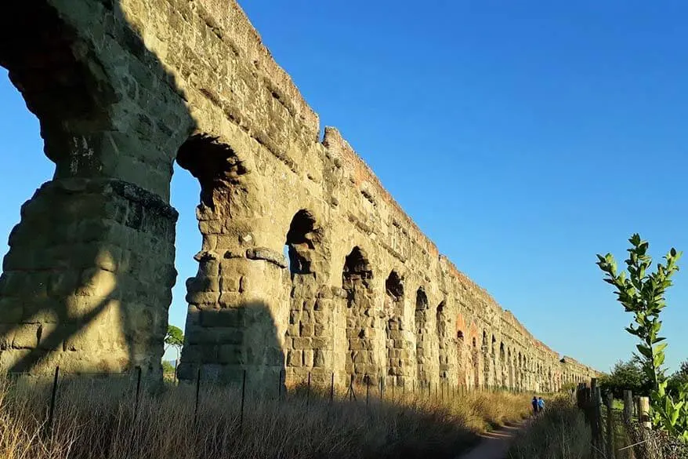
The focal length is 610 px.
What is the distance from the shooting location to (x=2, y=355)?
5.68 metres

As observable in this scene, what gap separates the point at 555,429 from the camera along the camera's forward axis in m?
9.75

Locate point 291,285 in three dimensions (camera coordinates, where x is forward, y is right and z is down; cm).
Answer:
(1171, -101, 108)

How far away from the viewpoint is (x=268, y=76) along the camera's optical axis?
9570 mm

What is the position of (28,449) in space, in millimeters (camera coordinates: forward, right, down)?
(3727, -1925, 1344)

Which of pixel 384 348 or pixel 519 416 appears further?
pixel 519 416

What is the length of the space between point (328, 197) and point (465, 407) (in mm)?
6181

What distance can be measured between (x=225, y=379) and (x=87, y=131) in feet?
12.2

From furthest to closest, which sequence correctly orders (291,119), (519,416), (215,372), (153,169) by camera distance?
(519,416), (291,119), (215,372), (153,169)

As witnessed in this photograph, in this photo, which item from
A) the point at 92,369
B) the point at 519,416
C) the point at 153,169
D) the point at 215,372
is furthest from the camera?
the point at 519,416

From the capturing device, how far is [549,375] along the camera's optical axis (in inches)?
2266

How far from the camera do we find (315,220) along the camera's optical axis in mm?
11133

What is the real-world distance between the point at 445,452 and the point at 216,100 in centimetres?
661

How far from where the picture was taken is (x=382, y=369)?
13.9 m

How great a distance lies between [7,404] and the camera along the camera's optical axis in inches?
157

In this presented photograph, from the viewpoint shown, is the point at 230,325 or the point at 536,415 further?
the point at 536,415

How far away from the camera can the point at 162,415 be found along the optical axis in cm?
503

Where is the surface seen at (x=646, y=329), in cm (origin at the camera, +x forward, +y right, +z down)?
(302, 150, 49)

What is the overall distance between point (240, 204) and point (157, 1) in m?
2.98

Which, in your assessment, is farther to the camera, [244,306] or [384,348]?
[384,348]

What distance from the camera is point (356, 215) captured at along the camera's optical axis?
527 inches

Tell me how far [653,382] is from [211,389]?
16.1ft

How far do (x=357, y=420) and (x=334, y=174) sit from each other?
18.2 ft
